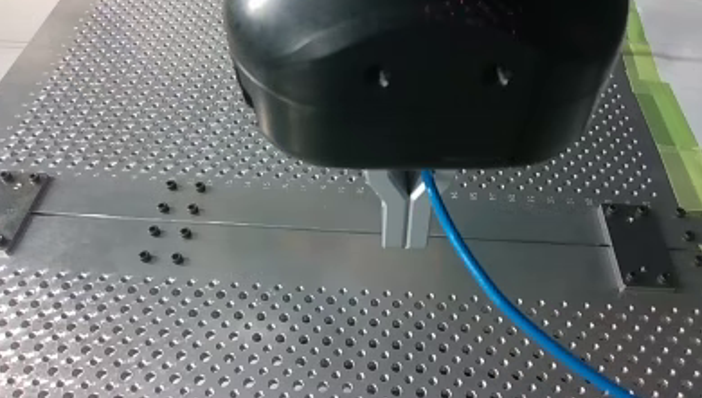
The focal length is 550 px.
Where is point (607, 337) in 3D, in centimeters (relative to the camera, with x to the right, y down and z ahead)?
(22.3, 12.0, 46.9)

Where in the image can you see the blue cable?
[497,299]

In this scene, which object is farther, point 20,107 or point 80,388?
point 20,107

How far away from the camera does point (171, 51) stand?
732mm

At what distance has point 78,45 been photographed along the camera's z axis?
73.7cm

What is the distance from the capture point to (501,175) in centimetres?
59.2

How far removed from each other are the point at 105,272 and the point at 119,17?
433mm

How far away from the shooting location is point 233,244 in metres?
0.531

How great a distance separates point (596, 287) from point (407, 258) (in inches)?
6.94

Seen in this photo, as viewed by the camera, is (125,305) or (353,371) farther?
(125,305)

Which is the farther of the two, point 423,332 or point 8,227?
point 8,227

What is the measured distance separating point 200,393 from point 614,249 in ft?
1.312

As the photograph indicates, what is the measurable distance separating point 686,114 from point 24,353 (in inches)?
29.37

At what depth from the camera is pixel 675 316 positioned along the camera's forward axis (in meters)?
0.483

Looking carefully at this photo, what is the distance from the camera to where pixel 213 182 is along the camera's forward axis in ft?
1.910

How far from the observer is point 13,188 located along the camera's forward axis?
568mm

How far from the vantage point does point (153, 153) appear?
61.0 cm

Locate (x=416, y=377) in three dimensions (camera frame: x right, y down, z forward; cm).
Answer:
(5.4, 14.7, 44.6)
